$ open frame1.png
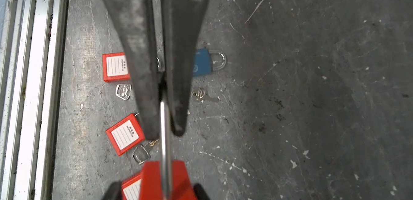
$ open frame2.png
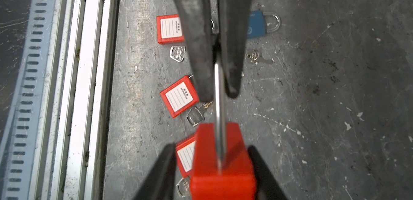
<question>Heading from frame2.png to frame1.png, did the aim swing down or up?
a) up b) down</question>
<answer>a</answer>
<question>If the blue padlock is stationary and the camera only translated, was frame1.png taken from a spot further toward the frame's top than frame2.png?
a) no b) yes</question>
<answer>b</answer>
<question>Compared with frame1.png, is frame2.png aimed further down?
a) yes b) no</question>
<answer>a</answer>
